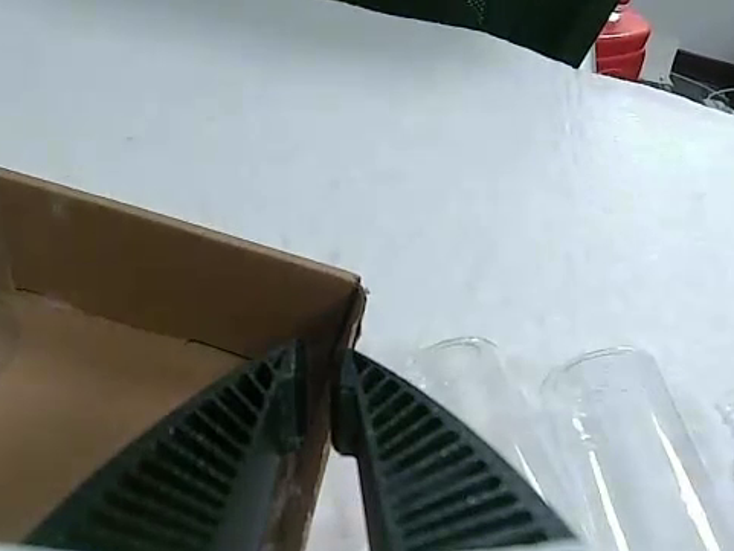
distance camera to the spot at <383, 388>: 5 in
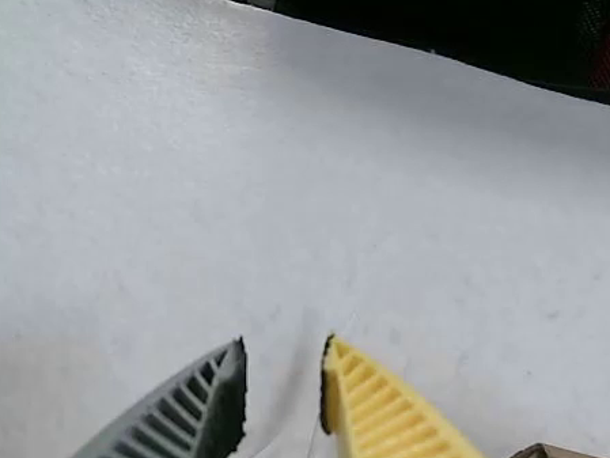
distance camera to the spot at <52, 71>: 14 in
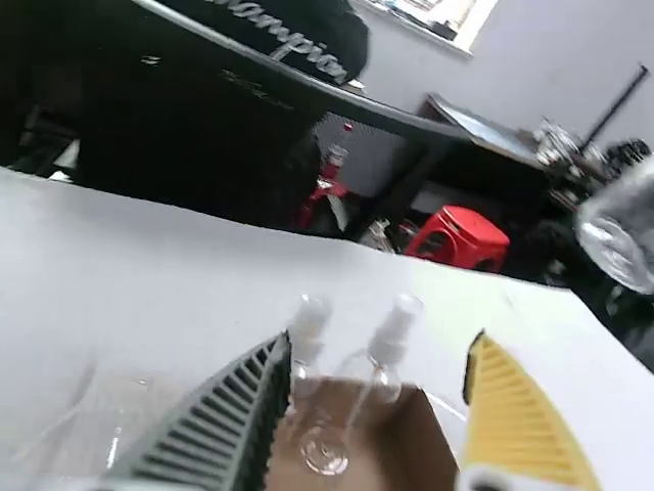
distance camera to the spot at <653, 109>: 101 in
